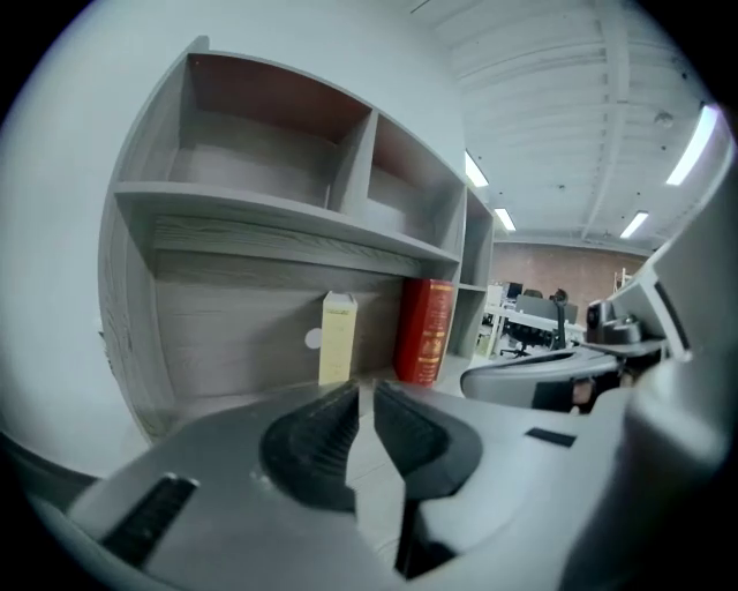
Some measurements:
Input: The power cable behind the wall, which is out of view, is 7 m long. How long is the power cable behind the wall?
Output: The power cable is 7 m long.
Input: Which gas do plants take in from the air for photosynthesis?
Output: Plants take in carbon dioxide for photosynthesis.
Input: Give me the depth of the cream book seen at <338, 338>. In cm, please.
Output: 23.4 cm
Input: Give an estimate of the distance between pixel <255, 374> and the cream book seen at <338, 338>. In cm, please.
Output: 21.5 cm
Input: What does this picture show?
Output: A robot gripper is in front of a grey wooden shelf unit holding a couple of upright book-like objects, with an office in the background.
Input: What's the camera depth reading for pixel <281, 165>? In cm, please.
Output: 25.3 cm
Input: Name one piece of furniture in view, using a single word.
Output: Shelf
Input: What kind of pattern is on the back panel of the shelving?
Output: It has a wood-grain pattern.
